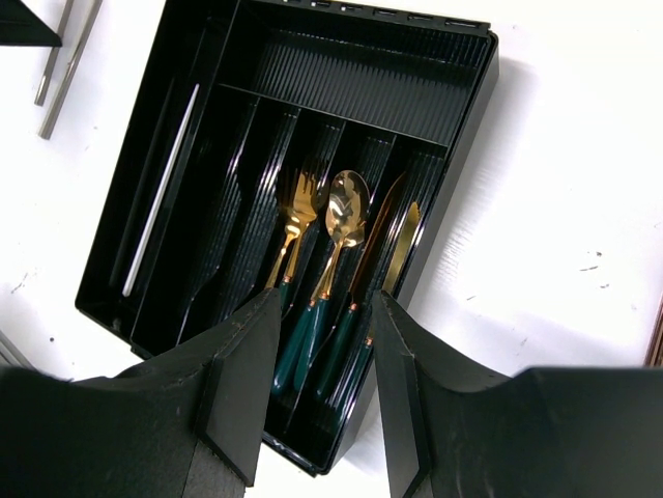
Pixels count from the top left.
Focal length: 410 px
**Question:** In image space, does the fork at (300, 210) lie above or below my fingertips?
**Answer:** above

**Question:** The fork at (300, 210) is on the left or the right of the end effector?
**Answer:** left

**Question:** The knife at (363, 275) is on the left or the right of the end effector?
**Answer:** right

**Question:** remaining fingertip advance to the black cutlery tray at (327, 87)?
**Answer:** 24.9 cm

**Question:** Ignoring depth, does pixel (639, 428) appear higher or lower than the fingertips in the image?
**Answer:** lower

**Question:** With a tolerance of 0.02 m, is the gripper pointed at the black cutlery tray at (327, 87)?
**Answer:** nope

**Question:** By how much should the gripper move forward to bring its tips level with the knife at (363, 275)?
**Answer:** 11.0 cm

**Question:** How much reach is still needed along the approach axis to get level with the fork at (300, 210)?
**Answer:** 15.9 cm

